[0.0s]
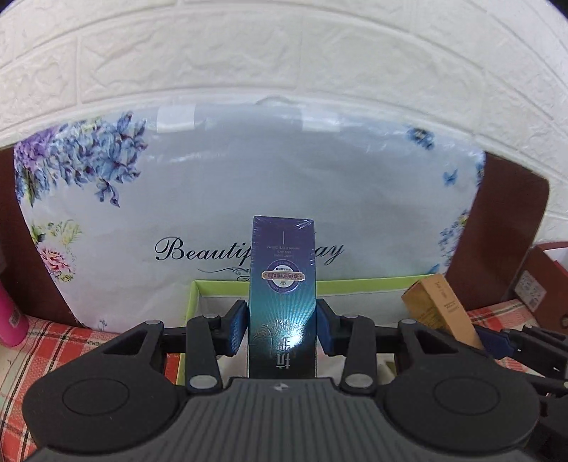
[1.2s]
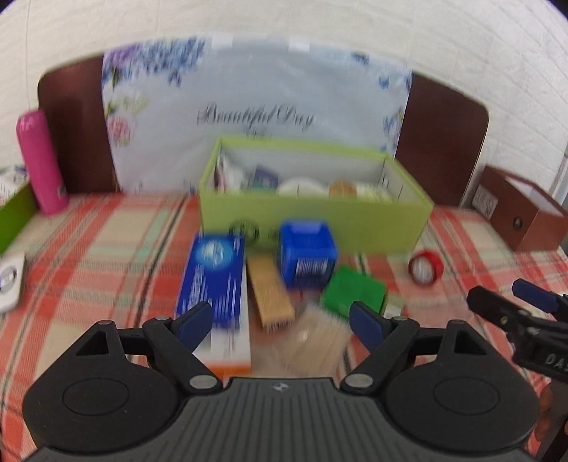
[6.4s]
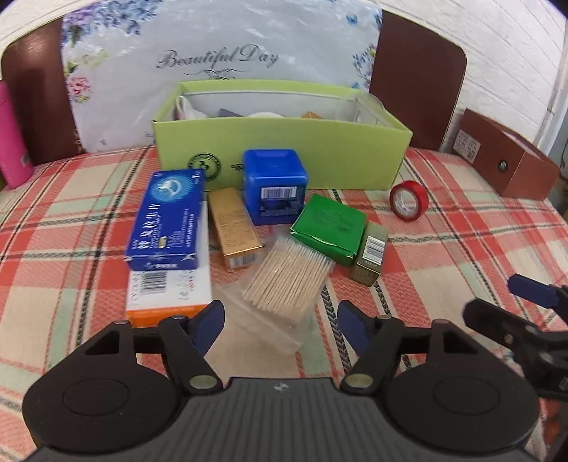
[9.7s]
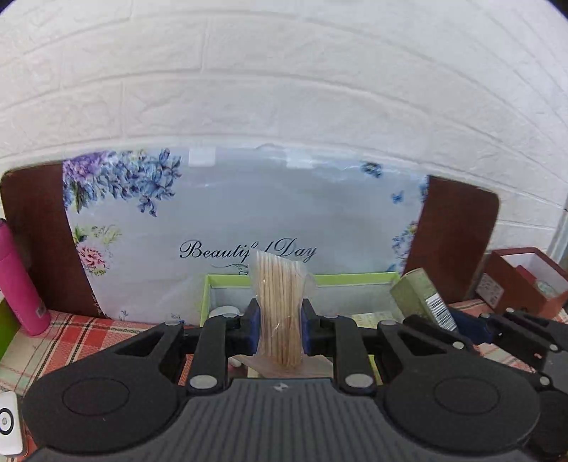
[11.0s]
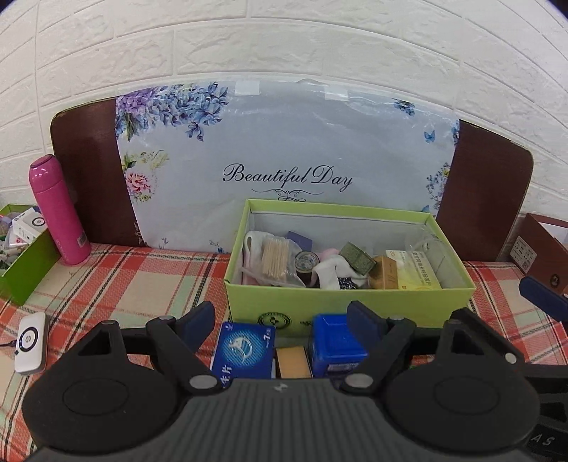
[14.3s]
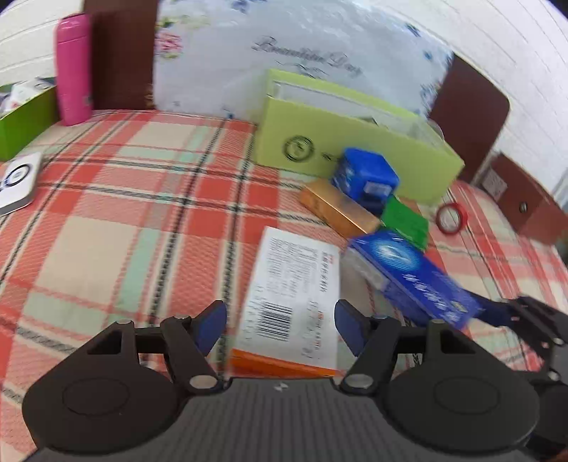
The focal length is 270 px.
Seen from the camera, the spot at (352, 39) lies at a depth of three hundred ten millimetres.
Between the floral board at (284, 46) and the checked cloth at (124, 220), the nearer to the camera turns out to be the checked cloth.
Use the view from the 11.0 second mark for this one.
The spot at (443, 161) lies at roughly three hundred twenty millimetres from the camera.
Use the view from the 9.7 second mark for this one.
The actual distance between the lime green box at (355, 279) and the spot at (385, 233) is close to seventy-nine millimetres.
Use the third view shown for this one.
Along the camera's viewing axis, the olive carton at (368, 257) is two hundred sixteen millimetres out.
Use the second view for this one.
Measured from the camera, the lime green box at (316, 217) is two hundred ninety millimetres away.
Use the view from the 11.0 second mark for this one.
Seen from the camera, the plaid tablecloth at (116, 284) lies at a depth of three hundred forty millimetres.
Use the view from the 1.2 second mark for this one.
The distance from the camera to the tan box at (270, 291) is two hundred fifty-seven millimetres.
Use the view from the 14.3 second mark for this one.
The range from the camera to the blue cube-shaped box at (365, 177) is two hundred fifty-three millimetres.
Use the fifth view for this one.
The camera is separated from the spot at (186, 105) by two hundred eighty-eight millimetres.
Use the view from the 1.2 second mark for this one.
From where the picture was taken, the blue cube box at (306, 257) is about two hundred fifty-four millimetres away.
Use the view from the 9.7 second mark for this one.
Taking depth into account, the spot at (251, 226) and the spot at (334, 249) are one hundred sixteen millimetres apart.
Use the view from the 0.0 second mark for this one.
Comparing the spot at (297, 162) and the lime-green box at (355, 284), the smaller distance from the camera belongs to the spot at (297, 162).
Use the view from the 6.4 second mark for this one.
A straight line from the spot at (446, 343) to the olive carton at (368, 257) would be one hundred forty millimetres long.
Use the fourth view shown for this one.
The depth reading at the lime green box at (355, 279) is three hundred seventy millimetres.
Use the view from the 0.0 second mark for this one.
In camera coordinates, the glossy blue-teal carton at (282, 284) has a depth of one hundred forty-three millimetres.
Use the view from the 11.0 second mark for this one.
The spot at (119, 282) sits three hundred forty-four millimetres from the camera.
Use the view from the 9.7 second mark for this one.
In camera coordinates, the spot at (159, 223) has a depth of two hundred ninety-three millimetres.
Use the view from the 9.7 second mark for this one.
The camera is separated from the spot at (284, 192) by three hundred one millimetres.
